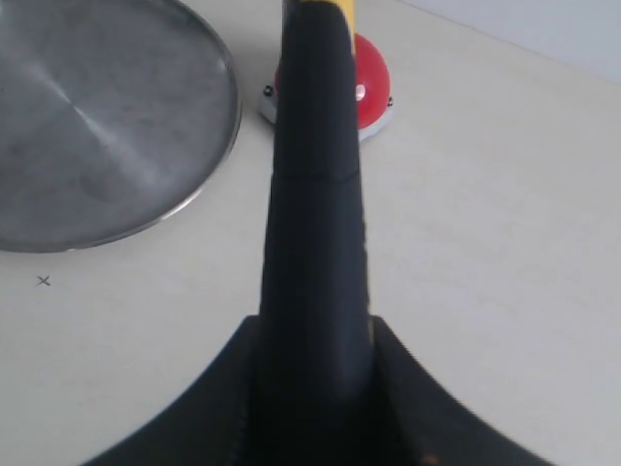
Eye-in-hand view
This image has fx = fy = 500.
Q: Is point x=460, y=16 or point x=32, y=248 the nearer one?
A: Point x=32, y=248.
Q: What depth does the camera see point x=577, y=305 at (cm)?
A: 38.9 centimeters.
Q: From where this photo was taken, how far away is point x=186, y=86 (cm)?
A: 41.4 centimeters.
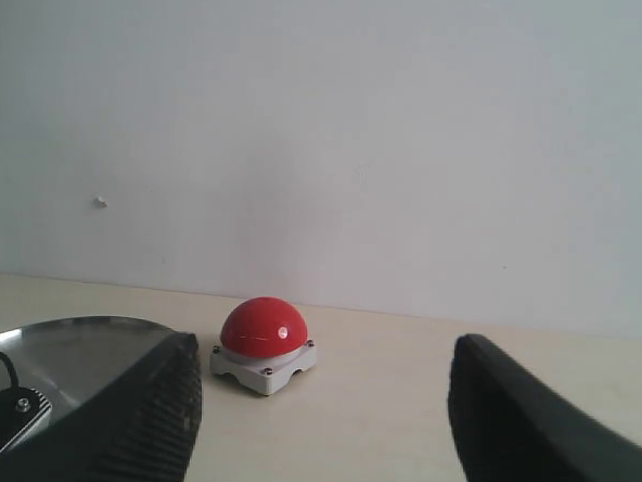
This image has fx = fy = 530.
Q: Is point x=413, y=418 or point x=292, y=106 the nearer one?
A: Point x=413, y=418.
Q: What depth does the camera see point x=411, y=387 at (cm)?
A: 54.8 centimeters.
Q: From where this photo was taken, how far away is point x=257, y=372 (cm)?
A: 52.0 centimeters.
